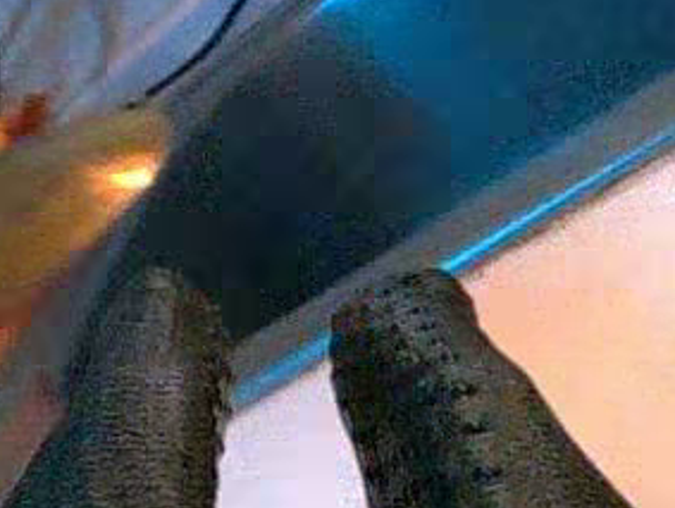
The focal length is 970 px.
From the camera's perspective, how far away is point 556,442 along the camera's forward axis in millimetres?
75

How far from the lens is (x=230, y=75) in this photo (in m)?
0.51

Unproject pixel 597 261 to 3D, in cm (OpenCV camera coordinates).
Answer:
(3.7, 0.1, 14.2)

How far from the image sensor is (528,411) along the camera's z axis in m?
0.08

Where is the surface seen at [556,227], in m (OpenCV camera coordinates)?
(0.034, -0.004, 0.154)

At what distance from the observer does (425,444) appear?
0.251 ft

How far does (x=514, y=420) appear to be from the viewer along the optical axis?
7.5 cm

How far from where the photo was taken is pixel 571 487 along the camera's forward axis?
0.07 meters

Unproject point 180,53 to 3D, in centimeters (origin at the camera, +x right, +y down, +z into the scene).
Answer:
(-10.2, -12.9, 60.3)

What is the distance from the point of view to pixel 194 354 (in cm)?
8.6

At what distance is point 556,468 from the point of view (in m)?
0.07

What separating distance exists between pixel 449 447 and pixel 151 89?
566mm

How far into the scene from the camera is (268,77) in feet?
1.65
